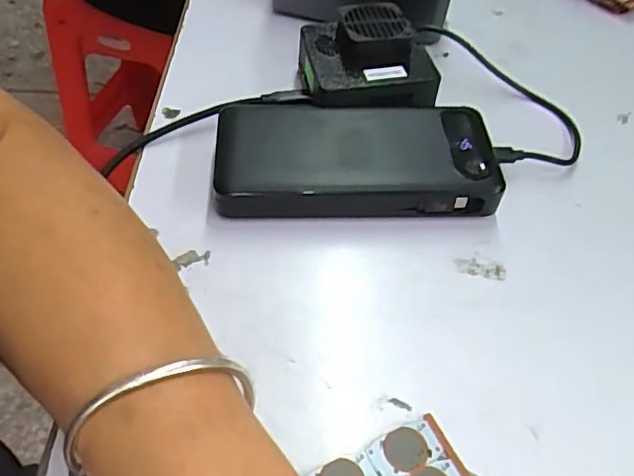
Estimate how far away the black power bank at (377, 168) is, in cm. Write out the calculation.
Endpoints: (214, 160), (497, 160)
Actual size ≈ 16.4 cm
Size in pixels = 497 - 214 = 283 px
Focal length ≈ 590 px
Distance = focal length * actual size / size in pixels = 590 * 16.4 / 283 = 34.2 cm
